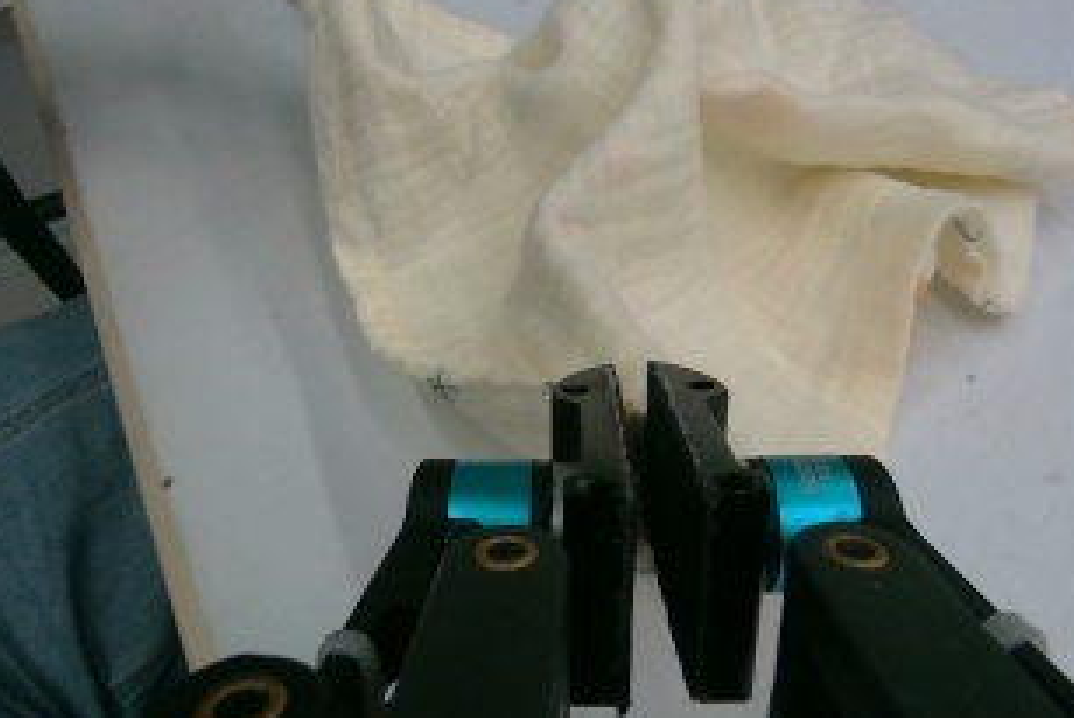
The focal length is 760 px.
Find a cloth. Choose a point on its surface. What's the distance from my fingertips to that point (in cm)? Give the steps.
Where the fingertips would meet: at (611, 446), depth ≈ 11.2 cm
Cloth: at (680, 183), depth ≈ 18.1 cm
Forward = object depth - fingertip depth = 18.1 - 11.2 = 6.9 cm
Right of the fingertips ≈ 2.2 cm
Down from the fingertips ≈ -5.8 cm
Distance = √(forward² + right² + down²) = √(6.9² + 2.2² + (-5.8)²) = 9.3 cm
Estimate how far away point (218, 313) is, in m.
0.240
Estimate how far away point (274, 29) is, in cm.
34.2
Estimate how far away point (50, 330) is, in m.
0.347
